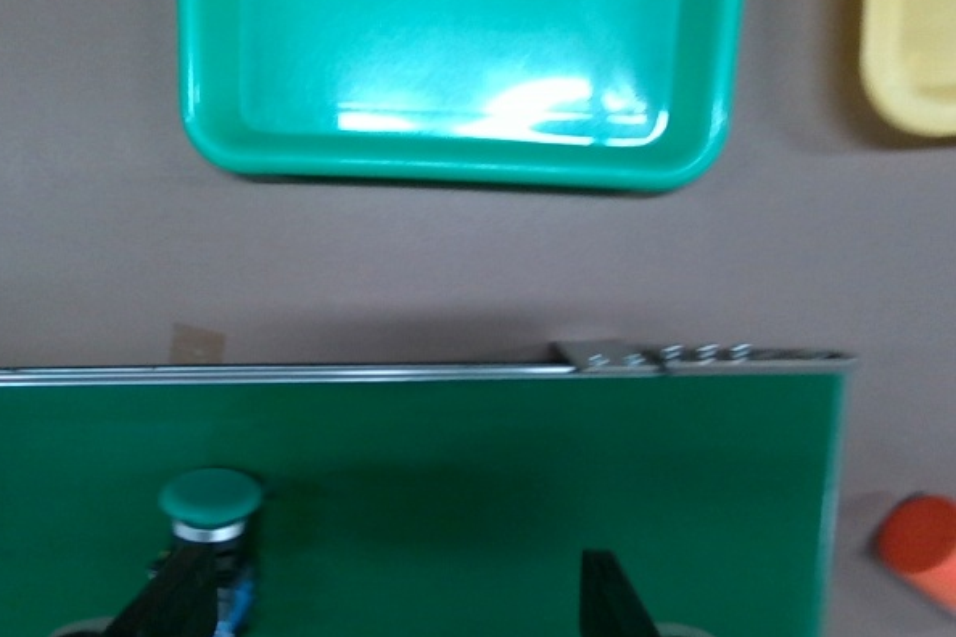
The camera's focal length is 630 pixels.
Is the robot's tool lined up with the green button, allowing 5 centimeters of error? no
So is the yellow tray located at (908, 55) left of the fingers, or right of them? right
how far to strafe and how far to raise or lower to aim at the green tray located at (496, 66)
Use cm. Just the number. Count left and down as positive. (-3.7, -17.5)
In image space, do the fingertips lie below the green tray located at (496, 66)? yes
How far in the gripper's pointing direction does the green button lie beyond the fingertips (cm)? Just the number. 9.9
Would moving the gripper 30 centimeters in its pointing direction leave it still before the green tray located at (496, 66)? no
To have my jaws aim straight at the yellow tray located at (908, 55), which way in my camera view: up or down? up
